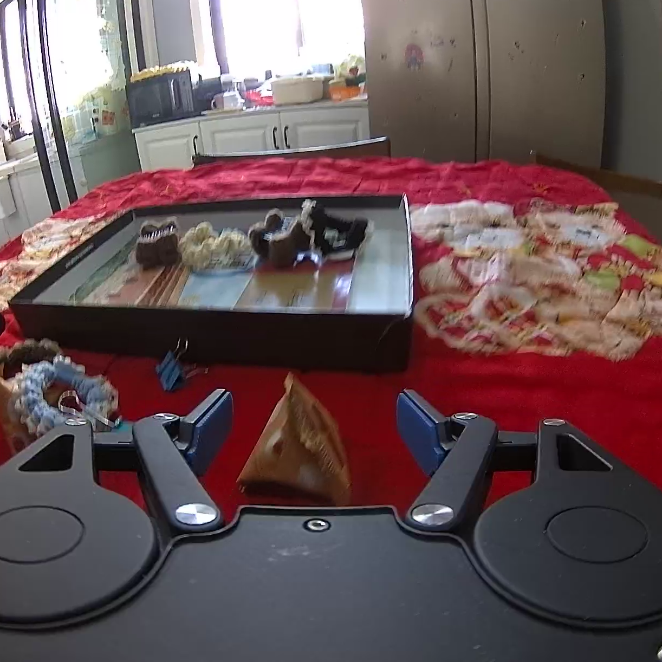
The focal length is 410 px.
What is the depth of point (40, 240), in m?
0.522
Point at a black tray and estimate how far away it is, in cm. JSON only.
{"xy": [221, 332], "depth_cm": 23.4}
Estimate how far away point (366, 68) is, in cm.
127.4
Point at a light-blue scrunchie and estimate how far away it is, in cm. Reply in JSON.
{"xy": [59, 391], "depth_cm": 20.5}
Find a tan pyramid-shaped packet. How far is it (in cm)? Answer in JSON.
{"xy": [298, 448], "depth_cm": 15.4}
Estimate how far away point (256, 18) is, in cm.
196.8
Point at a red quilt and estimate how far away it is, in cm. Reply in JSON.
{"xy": [598, 395], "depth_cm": 18.7}
